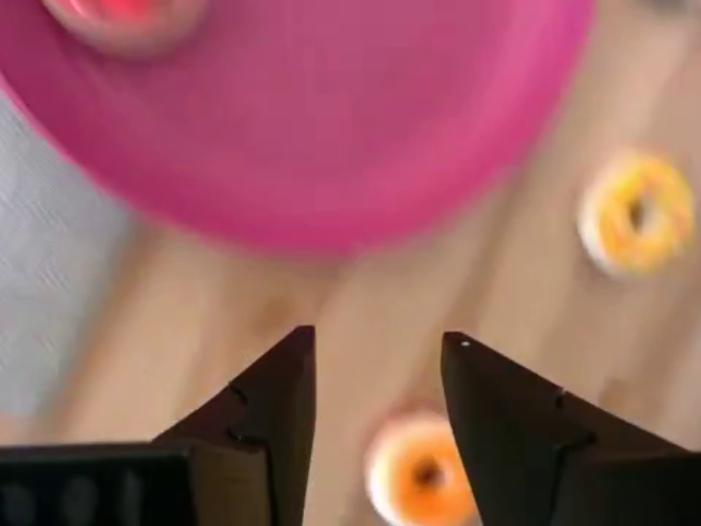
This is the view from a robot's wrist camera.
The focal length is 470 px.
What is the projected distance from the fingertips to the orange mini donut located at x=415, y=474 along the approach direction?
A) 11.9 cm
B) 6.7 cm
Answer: B
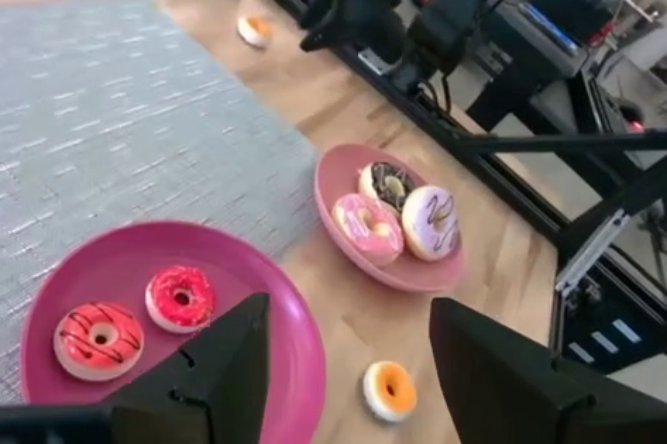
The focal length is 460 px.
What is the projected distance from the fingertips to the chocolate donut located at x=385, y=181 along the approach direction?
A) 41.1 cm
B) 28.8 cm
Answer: A
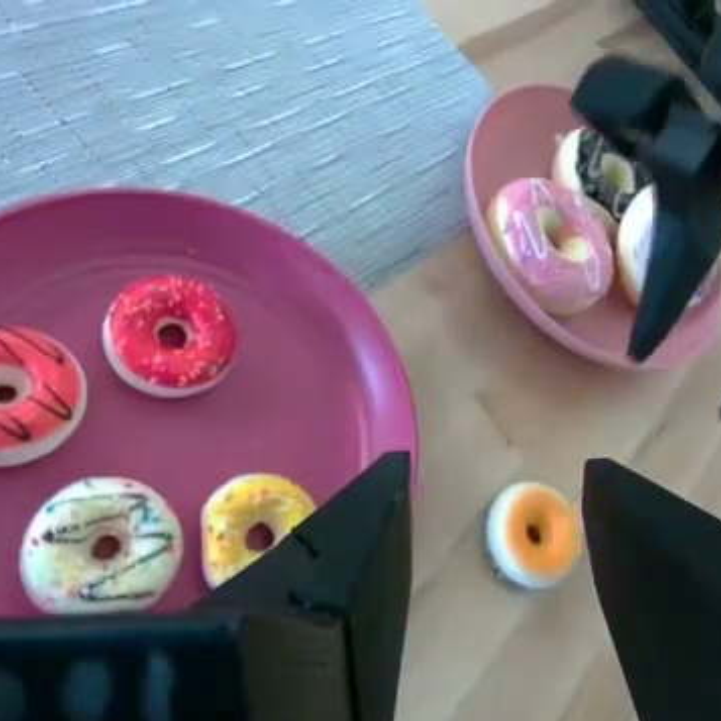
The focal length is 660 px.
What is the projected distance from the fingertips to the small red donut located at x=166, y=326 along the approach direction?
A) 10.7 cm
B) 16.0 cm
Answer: B
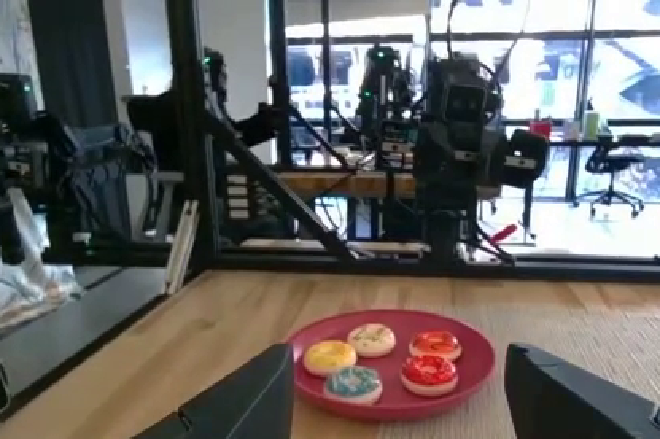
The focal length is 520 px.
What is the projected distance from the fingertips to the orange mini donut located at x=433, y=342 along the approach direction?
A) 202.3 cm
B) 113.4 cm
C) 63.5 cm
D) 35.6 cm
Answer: D
